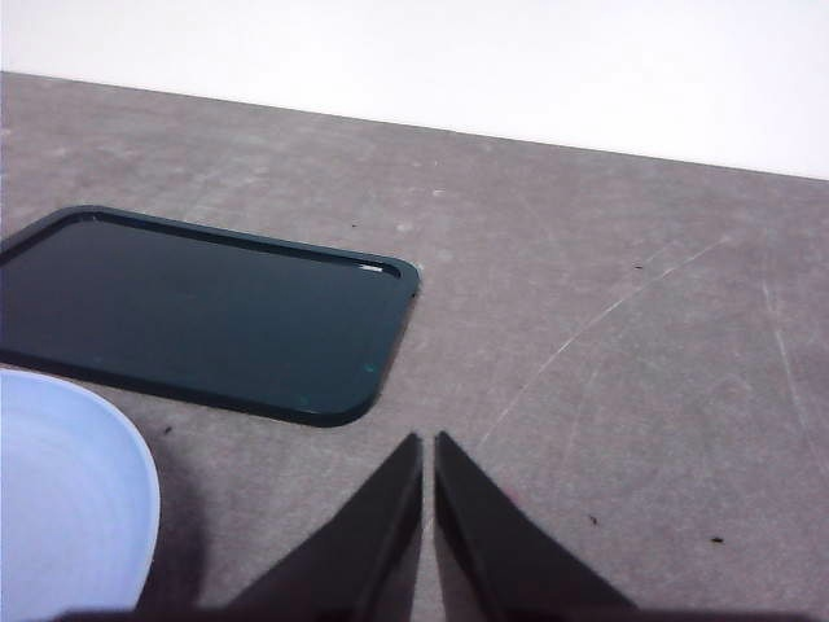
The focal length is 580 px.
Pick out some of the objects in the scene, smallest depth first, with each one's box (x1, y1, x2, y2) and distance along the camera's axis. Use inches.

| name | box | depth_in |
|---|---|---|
| light blue plate | [0, 371, 159, 622] | 9.4 |
| black tray | [0, 206, 418, 426] | 13.3 |

